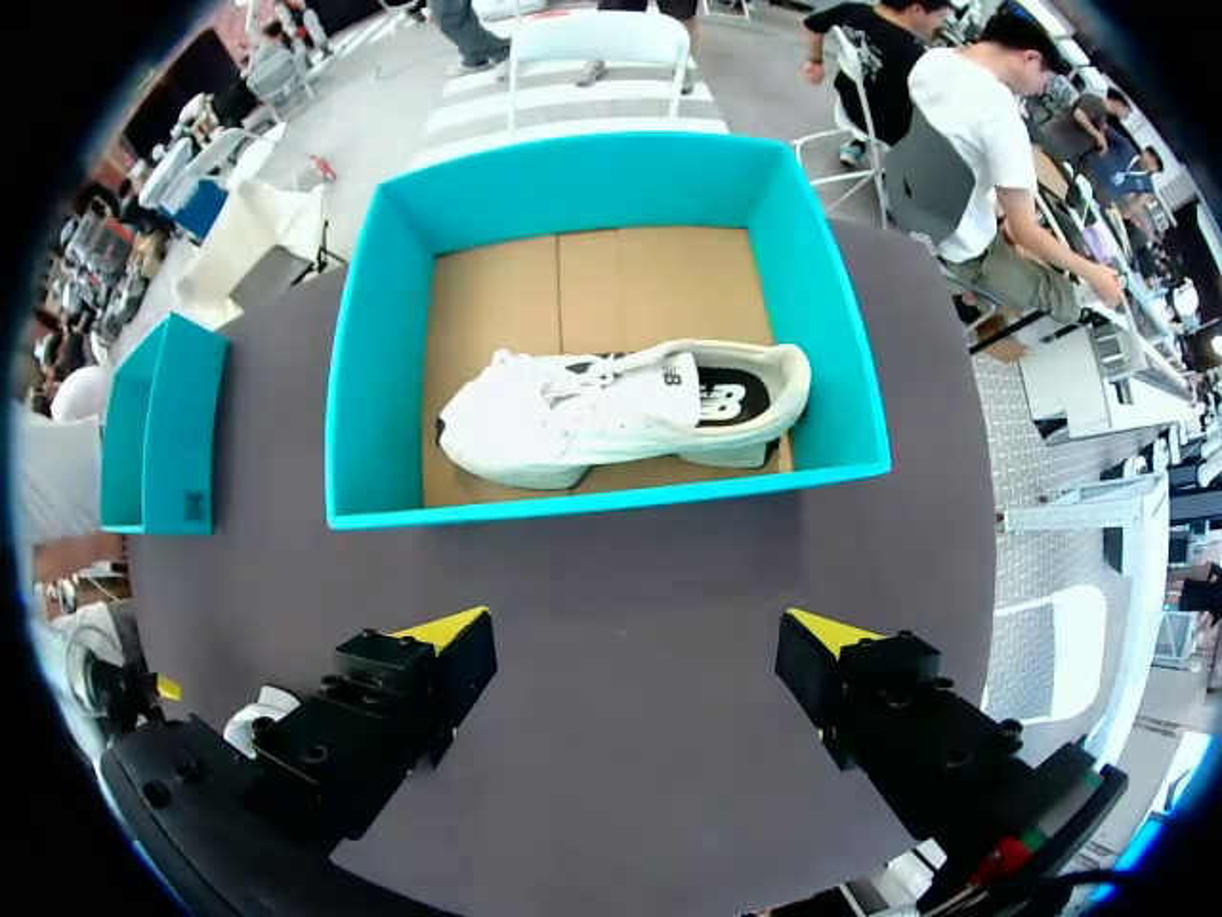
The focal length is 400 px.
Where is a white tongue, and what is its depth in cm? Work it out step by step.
Position in the image: (663, 390)
Opposite edges: (606, 389), (697, 389)
Apparent size = 697 − 606 = 91 px
Physical size ≈ 6.1 cm
Depth = focal length × physical size ÷ apparent size = 400 × 6.1 ÷ 91 = 26.8 cm
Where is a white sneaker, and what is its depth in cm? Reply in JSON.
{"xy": [537, 421], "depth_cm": 26.8}
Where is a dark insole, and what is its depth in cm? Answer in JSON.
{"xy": [732, 392], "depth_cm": 31.6}
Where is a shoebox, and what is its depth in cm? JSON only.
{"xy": [604, 243], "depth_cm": 37.4}
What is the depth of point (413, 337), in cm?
33.2
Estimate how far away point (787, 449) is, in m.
0.367
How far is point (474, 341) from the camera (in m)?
0.359
